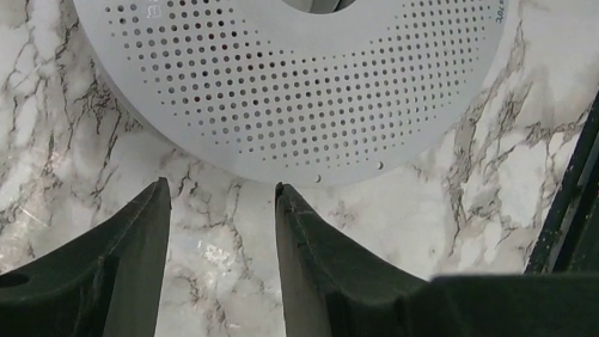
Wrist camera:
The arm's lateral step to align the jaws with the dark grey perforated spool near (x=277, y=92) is 2 cm right.
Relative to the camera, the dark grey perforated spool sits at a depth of 19 cm.
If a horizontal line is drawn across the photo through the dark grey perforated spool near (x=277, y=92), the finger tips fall below it.
